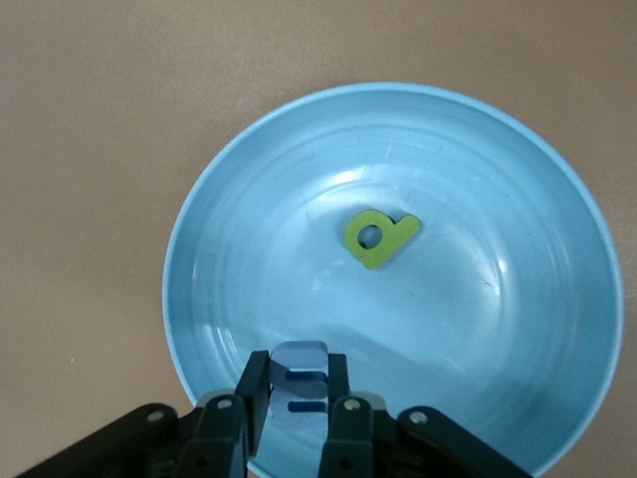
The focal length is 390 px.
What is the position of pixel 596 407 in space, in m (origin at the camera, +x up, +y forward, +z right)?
(-0.068, 0.158, 0.114)

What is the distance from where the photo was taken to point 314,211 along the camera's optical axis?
0.187 metres

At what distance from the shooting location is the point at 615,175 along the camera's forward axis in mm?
169

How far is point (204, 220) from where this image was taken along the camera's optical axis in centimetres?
18.2

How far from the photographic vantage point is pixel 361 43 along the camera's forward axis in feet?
0.580

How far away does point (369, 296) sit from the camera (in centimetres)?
19.0

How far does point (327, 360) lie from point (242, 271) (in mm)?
69

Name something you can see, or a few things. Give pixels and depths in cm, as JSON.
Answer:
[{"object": "blue plate", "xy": [248, 249], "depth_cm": 19.3}]

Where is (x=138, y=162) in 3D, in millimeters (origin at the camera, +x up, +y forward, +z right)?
(42, 203, -96)

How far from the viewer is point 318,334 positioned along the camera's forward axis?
0.645 feet

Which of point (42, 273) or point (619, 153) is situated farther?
point (42, 273)

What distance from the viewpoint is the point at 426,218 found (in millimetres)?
179

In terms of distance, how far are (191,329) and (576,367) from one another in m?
0.178

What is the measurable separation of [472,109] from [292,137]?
0.076 meters

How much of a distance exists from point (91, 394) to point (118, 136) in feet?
0.502

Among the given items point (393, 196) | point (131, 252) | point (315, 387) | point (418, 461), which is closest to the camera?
point (418, 461)

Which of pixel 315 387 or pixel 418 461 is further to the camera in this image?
pixel 315 387

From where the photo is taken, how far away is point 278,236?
19.1 centimetres
